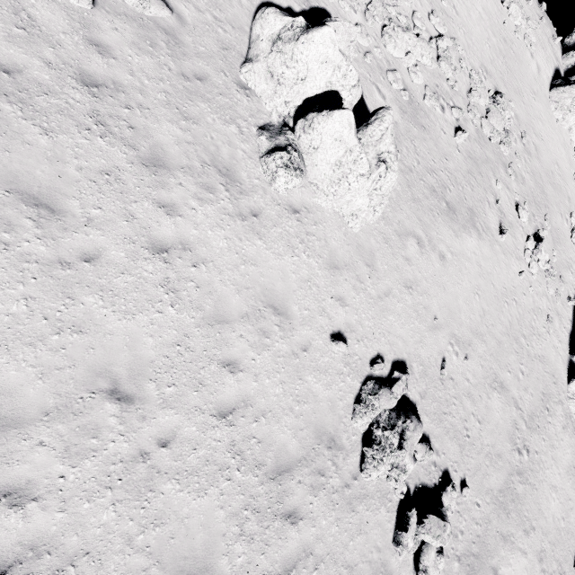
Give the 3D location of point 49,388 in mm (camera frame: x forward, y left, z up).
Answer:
(5242, 4333, -1843)

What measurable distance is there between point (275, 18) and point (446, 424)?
15.3 metres

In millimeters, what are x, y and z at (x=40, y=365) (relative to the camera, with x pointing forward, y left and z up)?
(5230, 4487, -1414)

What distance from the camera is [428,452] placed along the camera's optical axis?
10.3 m

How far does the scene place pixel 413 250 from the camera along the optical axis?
12125mm

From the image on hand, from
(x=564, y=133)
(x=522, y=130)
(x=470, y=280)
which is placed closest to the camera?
(x=470, y=280)

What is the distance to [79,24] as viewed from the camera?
22.3 ft

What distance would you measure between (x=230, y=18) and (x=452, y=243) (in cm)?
1256

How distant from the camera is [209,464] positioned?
650cm

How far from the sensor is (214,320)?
714 centimetres

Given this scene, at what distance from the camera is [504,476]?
1327cm

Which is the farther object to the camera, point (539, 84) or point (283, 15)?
point (539, 84)

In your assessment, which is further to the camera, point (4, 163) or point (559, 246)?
point (559, 246)

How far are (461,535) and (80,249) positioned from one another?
15688 mm

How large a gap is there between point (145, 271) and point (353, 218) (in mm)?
6890

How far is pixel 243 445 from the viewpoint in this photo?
699 cm

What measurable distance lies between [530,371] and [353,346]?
13.7 m

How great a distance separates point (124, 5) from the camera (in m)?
7.43

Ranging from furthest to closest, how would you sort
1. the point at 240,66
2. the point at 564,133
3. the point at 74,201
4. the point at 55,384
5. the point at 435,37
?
the point at 564,133 → the point at 435,37 → the point at 240,66 → the point at 74,201 → the point at 55,384

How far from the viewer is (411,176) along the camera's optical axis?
12805mm

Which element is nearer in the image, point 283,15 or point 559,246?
point 283,15

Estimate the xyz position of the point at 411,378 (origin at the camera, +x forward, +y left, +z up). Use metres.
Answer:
(10.84, -4.66, -3.44)

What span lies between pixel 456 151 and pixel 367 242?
366 inches
